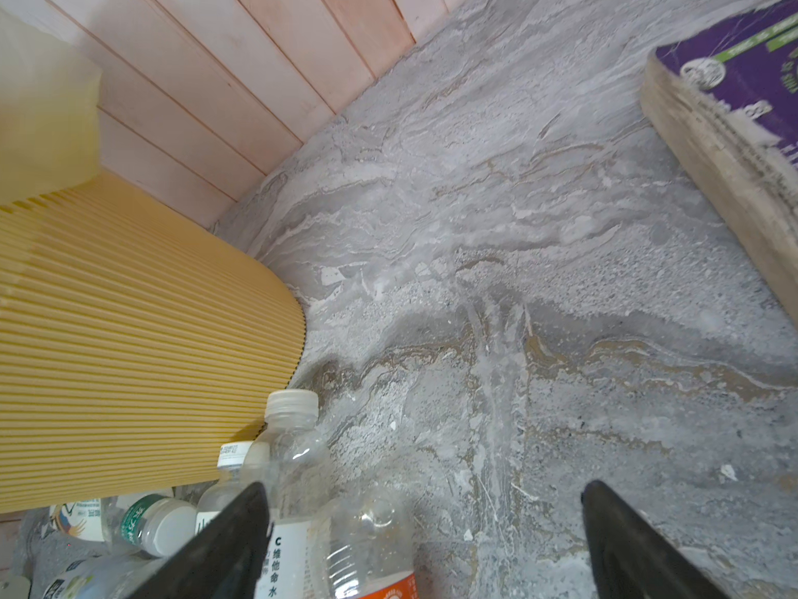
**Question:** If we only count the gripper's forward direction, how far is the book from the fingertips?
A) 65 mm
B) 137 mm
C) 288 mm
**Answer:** B)

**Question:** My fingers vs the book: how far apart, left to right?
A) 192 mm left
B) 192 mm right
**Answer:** B)

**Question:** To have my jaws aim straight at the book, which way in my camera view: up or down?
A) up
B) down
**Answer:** A)

